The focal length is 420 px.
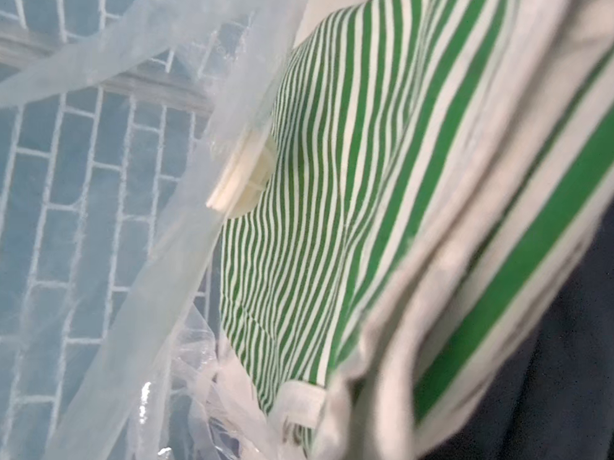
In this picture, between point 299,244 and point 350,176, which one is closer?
point 350,176

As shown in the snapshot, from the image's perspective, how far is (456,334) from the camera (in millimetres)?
73

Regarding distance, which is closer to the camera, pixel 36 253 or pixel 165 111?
pixel 36 253

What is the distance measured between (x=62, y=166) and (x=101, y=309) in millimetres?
179

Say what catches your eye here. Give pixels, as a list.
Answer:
- navy cloth (554, 402)

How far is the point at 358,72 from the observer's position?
0.507 ft

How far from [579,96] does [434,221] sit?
0.030 m

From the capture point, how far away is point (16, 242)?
0.535 metres

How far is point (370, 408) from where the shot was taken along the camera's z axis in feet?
0.227

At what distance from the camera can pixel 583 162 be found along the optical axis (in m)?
0.065

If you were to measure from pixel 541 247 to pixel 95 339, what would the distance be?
0.577 m

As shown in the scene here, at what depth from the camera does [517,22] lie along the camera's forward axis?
6.8 cm

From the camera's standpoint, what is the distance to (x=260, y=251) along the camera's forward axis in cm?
22.5

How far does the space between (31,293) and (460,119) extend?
0.581m

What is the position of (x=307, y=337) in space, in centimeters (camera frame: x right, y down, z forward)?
(0.1, 3.9, 16.2)

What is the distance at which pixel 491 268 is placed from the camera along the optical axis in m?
0.072

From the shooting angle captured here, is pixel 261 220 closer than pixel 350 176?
No

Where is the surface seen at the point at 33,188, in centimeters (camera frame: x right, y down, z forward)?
(-33.5, -4.8, 55.4)
